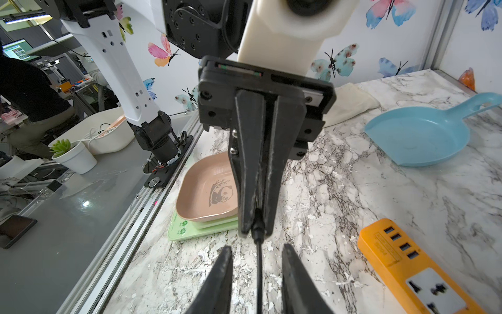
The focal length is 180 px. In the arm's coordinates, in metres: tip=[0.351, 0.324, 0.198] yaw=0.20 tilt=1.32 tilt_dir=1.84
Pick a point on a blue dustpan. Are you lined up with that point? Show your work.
Blue dustpan: pixel (423, 136)
Spot straight below the gripper: below the picture
Error right in the picture ≈ 0.298 m
Error up in the picture ≈ 0.246 m
Picture right, in the arm's axes = (cos(yaw), sin(yaw)) = (cos(0.20), sin(0.20)) = (0.980, 0.199)
Picture up, in the arm's axes = (-sin(yaw), cos(yaw)) = (-0.199, 0.980)
Move = error right * picture right + error up * picture up = 0.298 * (0.980, 0.199) + 0.246 * (-0.199, 0.980) = (0.243, 0.300) m
New position = tip + move = (0.351, 0.324) + (0.243, 0.300) = (0.594, 0.624) m
Length of the move = sqrt(0.243^2 + 0.300^2) = 0.386 m
Lined up (within 0.02 m)? 0.386 >= 0.02, so no
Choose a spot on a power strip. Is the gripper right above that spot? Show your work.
Power strip: pixel (407, 266)
Spot straight below the gripper: below the picture
Error right in the picture ≈ 0.140 m
Error up in the picture ≈ 0.036 m
Picture right, in the arm's axes = (cos(yaw), sin(yaw)) = (cos(0.20), sin(0.20)) = (0.980, 0.199)
Picture up, in the arm's axes = (-sin(yaw), cos(yaw)) = (-0.199, 0.980)
Move = error right * picture right + error up * picture up = 0.140 * (0.980, 0.199) + 0.036 * (-0.199, 0.980) = (0.130, 0.063) m
New position = tip + move = (0.351, 0.324) + (0.130, 0.063) = (0.481, 0.387) m
Length of the move = sqrt(0.130^2 + 0.063^2) = 0.144 m
Lined up (within 0.02 m)? 0.144 >= 0.02, so no
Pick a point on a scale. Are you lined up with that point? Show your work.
Scale: pixel (183, 230)
Spot straight below the gripper: below the picture
Error right in the picture ≈ -0.178 m
Error up in the picture ≈ 0.122 m
Picture right, in the arm's axes = (cos(yaw), sin(yaw)) = (cos(0.20), sin(0.20)) = (0.980, 0.199)
Picture up, in the arm's axes = (-sin(yaw), cos(yaw)) = (-0.199, 0.980)
Move = error right * picture right + error up * picture up = -0.178 * (0.980, 0.199) + 0.122 * (-0.199, 0.980) = (-0.199, 0.084) m
New position = tip + move = (0.351, 0.324) + (-0.199, 0.084) = (0.152, 0.408) m
Length of the move = sqrt((-0.199)^2 + 0.084^2) = 0.216 m
Lined up (within 0.02 m)? 0.216 >= 0.02, so no
